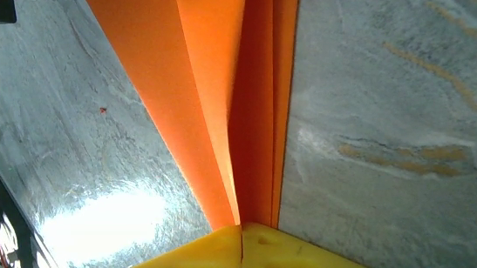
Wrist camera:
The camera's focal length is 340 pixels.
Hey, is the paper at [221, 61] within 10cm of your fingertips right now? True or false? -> True
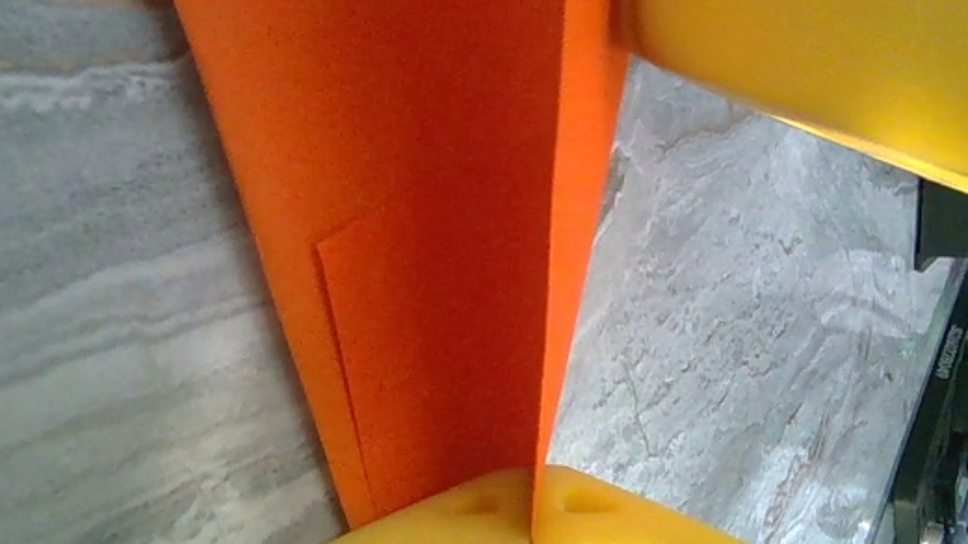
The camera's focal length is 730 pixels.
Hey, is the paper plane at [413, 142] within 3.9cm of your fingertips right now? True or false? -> False
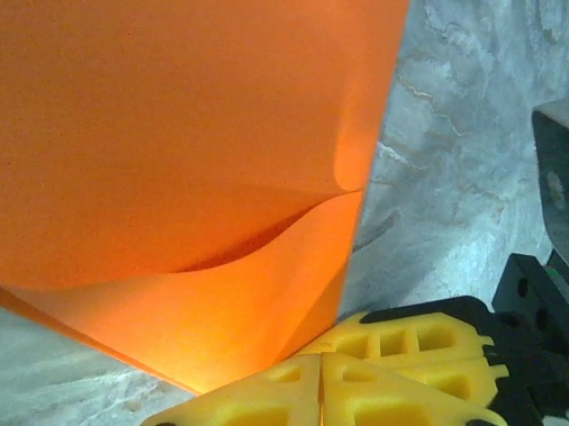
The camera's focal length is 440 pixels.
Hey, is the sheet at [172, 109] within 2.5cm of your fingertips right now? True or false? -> False
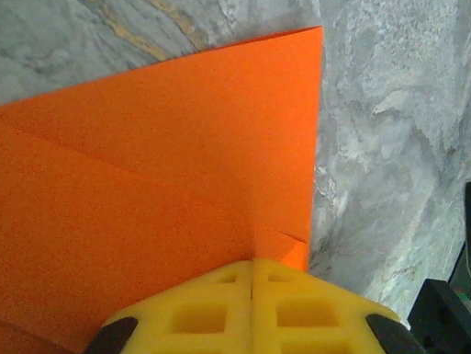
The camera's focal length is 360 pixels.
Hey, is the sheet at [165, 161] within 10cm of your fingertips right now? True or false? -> True
